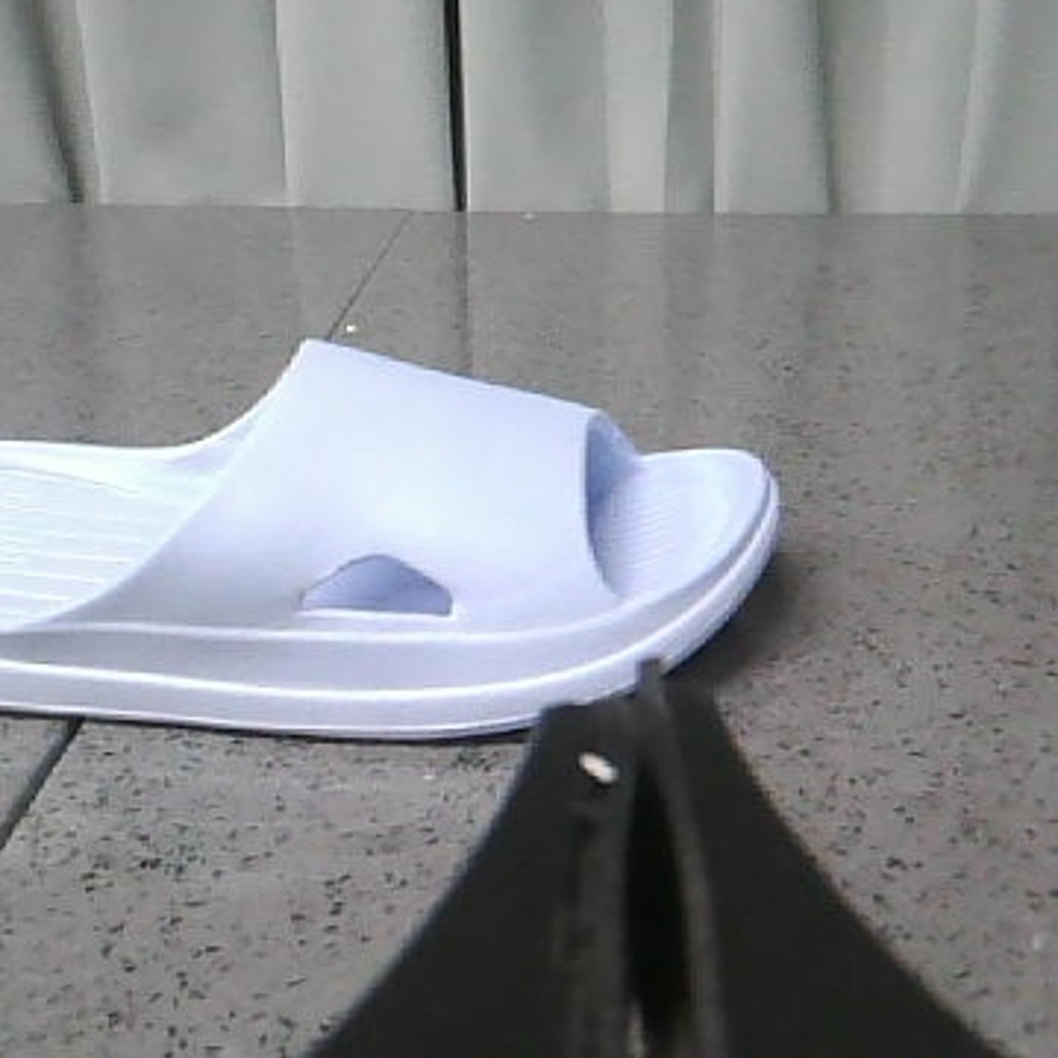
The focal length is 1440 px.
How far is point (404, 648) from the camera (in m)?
0.299
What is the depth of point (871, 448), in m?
0.452
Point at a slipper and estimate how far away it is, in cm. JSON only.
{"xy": [292, 551], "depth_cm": 30.0}
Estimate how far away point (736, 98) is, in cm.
71.4
